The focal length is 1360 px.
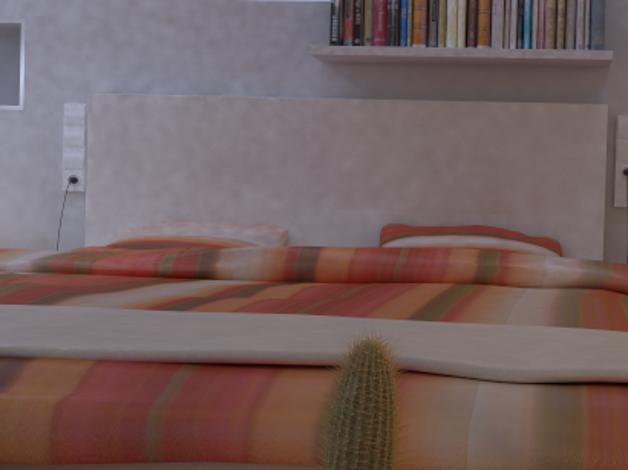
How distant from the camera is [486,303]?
2521 mm

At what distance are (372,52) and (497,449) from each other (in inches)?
112

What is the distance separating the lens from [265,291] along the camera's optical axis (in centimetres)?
278

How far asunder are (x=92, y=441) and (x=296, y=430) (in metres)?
0.21

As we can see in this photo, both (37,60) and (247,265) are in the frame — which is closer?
(247,265)

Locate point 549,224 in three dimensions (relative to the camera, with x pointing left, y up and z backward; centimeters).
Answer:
(-73, 3, -415)

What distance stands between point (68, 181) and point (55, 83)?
326mm

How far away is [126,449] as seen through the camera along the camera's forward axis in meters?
1.44

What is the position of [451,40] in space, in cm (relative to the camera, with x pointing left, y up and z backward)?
(-42, 59, -410)

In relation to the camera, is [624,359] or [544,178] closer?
[624,359]

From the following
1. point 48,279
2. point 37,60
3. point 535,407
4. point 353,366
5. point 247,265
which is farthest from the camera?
point 37,60

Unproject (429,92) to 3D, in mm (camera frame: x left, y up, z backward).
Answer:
(-369, 454, -4312)

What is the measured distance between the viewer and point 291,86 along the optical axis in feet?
14.4

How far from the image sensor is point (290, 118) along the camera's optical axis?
429 centimetres

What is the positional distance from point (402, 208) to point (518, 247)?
1.48ft

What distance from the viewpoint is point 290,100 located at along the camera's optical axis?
4.29 metres

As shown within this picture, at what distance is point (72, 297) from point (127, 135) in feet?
6.76

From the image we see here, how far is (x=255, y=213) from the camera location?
14.2ft

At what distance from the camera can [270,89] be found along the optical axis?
440cm

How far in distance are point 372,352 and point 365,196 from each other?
322cm

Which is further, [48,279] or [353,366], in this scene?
[48,279]

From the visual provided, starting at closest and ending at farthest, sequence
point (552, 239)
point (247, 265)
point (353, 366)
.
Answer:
point (353, 366), point (247, 265), point (552, 239)

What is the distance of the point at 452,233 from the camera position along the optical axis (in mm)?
4091
